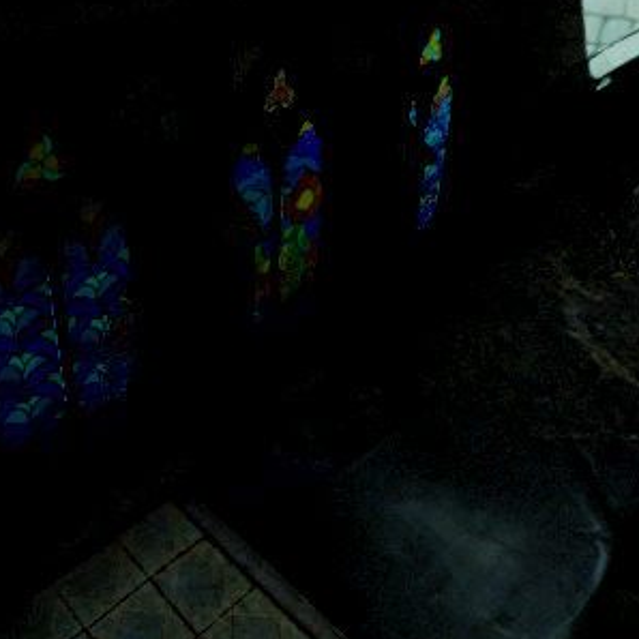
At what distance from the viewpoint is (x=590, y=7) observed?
10.5 metres

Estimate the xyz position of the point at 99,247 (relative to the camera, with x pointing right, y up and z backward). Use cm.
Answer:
(-954, 310, -2807)

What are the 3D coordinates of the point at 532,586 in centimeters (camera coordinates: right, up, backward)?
(214, -276, -849)

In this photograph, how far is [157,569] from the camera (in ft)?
25.1

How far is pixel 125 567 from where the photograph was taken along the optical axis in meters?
7.66

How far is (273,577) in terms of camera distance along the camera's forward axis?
25.9 feet

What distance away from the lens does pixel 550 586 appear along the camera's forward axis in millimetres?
8516

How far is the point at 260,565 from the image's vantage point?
8003mm

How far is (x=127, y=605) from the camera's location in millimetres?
7327

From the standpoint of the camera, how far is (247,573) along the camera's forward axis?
25.5ft

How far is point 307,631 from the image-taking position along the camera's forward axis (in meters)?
7.34

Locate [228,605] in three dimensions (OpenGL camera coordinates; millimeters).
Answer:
(-1030, -2850, -7481)
